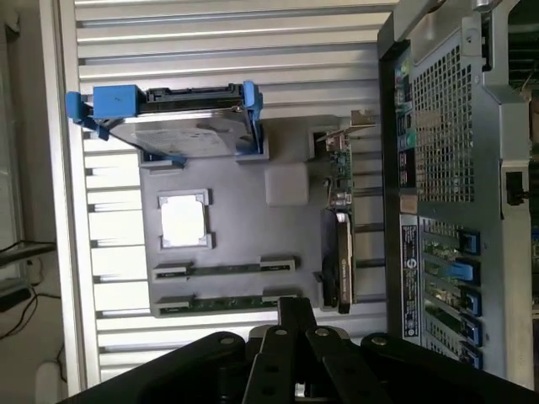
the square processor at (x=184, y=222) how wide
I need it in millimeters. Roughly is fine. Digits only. 48
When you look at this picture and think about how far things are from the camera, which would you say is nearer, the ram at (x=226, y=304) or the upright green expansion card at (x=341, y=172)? upright green expansion card
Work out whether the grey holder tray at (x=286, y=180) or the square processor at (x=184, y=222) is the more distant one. square processor
